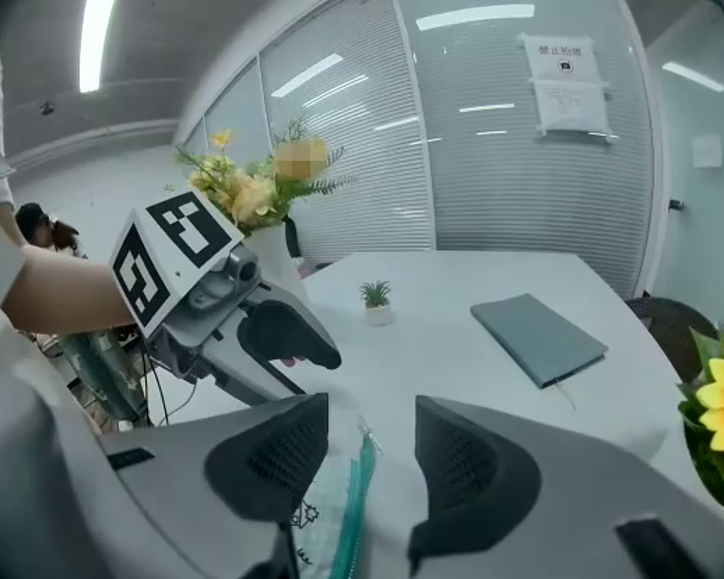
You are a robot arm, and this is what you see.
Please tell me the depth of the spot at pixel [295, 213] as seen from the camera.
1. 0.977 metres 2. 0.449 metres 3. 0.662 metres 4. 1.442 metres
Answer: 4
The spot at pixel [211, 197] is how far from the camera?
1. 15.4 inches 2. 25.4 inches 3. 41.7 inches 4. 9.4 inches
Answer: 4
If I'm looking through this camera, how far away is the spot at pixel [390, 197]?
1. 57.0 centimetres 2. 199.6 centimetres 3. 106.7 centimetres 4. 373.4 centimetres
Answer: 3
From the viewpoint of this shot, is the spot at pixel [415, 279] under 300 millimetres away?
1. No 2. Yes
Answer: 1
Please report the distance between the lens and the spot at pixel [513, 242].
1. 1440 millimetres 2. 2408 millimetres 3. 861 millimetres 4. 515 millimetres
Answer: 3
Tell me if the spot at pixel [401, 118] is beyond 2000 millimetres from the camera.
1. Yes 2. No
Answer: 2
